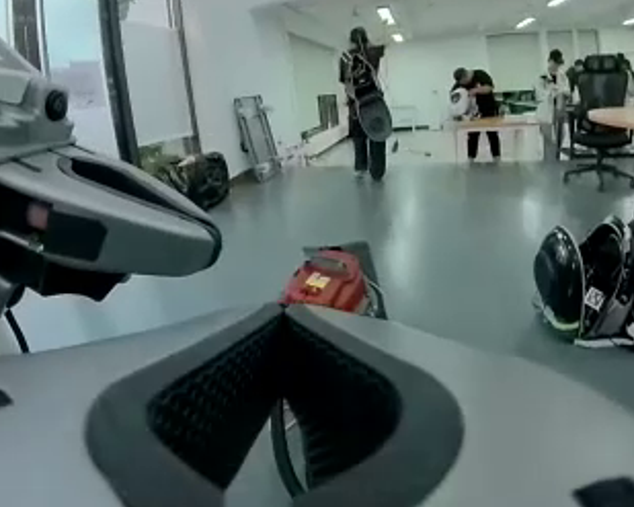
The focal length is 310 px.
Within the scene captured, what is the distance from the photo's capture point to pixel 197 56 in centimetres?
282.5

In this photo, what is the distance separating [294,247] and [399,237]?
2.379 ft

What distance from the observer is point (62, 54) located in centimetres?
162.9

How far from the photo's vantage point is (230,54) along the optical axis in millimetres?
3202

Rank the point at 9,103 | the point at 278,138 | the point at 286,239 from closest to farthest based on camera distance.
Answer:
the point at 9,103, the point at 286,239, the point at 278,138

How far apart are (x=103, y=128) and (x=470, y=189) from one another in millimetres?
3464

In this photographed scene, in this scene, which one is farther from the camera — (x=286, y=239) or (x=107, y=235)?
(x=286, y=239)

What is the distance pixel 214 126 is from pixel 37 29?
6.850 feet

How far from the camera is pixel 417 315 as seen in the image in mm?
1442

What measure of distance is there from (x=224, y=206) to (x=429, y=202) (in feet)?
6.617

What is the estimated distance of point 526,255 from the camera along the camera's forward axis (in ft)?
5.621

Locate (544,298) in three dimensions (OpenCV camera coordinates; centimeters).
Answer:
(88.1, 22.0, 113.2)

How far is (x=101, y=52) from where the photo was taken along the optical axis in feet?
6.398

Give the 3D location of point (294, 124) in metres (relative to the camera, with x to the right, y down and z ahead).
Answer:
(-0.372, -2.201, 5.004)

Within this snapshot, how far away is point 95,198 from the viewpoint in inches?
4.40

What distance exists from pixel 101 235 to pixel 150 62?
134.69 inches

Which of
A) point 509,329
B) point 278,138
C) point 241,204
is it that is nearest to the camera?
point 509,329

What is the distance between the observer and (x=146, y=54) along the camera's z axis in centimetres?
240.4

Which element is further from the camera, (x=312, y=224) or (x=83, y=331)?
(x=312, y=224)

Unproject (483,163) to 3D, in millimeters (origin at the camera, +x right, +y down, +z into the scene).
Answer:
(2141, -1038, 3645)

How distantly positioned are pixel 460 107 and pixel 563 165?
5.082 feet

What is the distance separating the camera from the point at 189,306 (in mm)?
1617

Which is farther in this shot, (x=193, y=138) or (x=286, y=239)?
(x=193, y=138)
